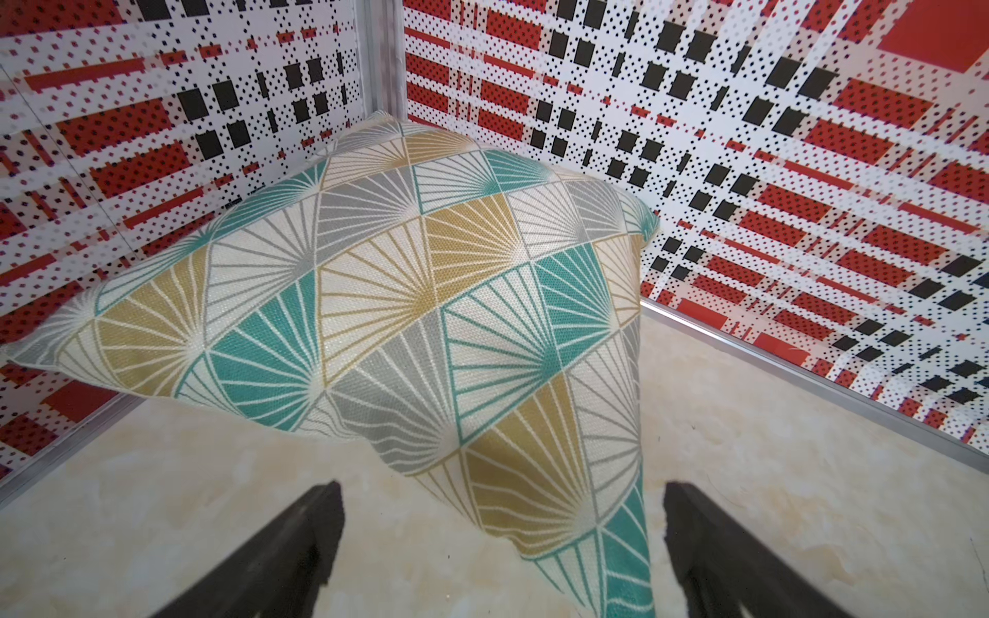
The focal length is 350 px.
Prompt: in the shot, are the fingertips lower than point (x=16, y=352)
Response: yes

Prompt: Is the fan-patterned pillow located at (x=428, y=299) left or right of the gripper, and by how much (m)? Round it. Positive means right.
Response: -0.04

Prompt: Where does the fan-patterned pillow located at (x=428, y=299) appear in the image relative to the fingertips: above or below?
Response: above

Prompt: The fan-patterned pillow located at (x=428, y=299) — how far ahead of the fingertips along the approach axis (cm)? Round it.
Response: 12

